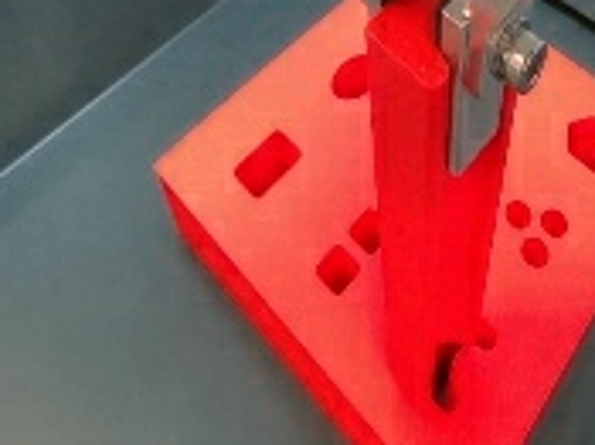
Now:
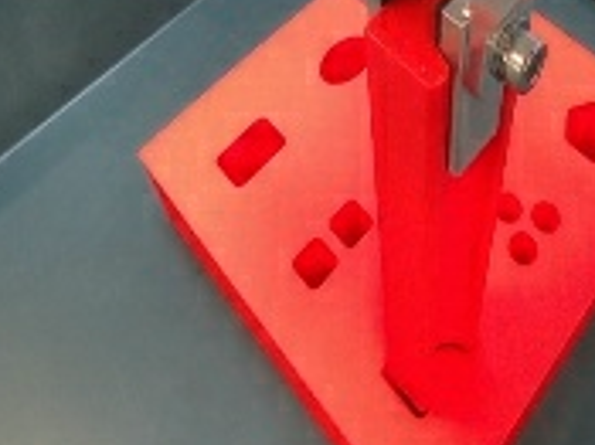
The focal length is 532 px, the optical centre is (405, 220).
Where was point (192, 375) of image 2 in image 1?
[208, 385]
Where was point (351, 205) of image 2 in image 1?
[369, 214]
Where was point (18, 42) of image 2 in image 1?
[22, 57]
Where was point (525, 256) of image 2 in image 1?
[536, 259]
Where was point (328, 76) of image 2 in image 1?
[339, 91]
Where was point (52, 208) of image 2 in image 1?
[57, 224]
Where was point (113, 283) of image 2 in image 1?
[124, 297]
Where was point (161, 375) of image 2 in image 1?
[177, 386]
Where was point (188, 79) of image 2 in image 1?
[192, 97]
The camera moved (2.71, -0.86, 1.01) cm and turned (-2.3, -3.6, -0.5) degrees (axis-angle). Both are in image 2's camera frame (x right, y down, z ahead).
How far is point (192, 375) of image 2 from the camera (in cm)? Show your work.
In image 1: (208, 385)
Lens distortion: small, but non-square pixels can throw off triangulation
Estimated depth ≈ 29.4 cm
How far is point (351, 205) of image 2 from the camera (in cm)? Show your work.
In image 1: (369, 214)
Lens distortion: small
Without the rotation = (369, 214) rotated by (2.3, 3.6, 0.5) degrees = (403, 192)
Parallax in x = 403 − 351 = 52 px
Pixels from centre = 403 − 405 = -2 px
Depth = (focal length × move right − pixels from centre × move ahead) / parallax = (532 × 2.71 − (-2) × 1.01) / 52 = (1441.72 − (-2.02)) / 52 = 1443.74 / 52 = 27.8 cm
